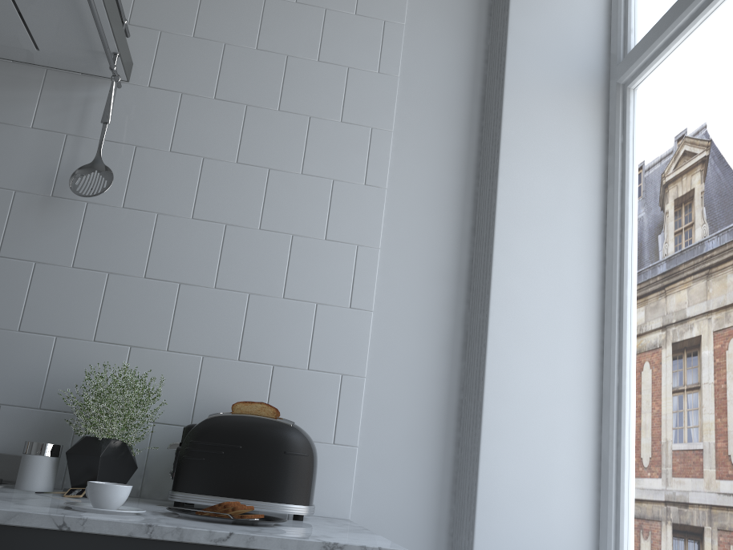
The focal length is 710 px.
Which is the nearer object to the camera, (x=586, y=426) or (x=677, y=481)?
(x=677, y=481)

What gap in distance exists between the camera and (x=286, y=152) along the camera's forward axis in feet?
6.08

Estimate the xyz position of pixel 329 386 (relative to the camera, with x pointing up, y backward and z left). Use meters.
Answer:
(-0.27, -1.71, 0.09)

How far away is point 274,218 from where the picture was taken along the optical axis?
1.80 meters

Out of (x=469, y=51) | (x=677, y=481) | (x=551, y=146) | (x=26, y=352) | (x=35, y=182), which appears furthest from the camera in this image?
(x=469, y=51)

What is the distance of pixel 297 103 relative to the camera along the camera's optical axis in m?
1.89

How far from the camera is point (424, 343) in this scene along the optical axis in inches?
70.2

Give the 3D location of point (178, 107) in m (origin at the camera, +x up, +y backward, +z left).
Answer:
(0.43, -1.84, 0.48)

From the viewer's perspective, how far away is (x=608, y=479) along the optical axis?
5.38ft

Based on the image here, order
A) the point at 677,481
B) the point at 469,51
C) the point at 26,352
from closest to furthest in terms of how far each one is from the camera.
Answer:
the point at 677,481, the point at 26,352, the point at 469,51

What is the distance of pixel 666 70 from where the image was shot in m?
1.75

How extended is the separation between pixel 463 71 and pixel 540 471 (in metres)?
1.10

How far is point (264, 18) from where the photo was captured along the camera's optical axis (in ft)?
6.38

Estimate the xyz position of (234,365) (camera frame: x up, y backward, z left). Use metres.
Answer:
(-0.22, -1.69, 0.31)

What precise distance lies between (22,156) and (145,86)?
1.14 feet

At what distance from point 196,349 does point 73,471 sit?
15.2 inches

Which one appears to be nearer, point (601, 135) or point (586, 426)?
point (586, 426)

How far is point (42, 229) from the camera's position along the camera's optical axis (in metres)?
1.70

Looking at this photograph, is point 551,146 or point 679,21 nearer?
point 679,21

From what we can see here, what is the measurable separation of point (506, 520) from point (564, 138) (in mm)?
992

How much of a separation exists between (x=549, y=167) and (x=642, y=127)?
0.25 m

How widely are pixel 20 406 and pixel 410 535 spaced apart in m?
0.93

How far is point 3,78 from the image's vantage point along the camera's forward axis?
1783 millimetres
